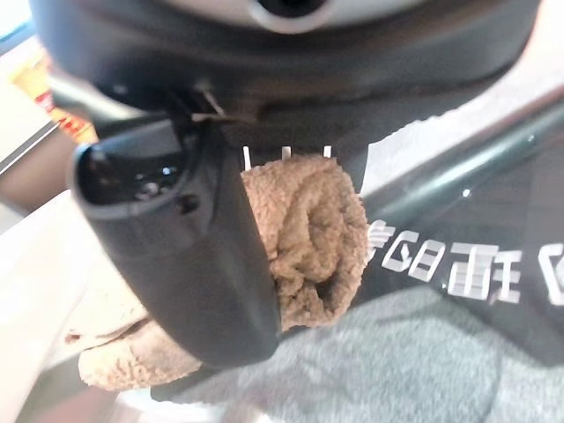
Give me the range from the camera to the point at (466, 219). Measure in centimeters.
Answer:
12.7 centimeters.
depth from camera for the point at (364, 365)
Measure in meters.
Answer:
0.106 meters.
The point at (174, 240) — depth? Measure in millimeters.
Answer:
54 millimeters.
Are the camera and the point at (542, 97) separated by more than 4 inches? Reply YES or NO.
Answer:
YES.
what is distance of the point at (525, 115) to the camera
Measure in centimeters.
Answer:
15.3 centimeters.
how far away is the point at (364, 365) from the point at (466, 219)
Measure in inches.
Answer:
3.3 inches.
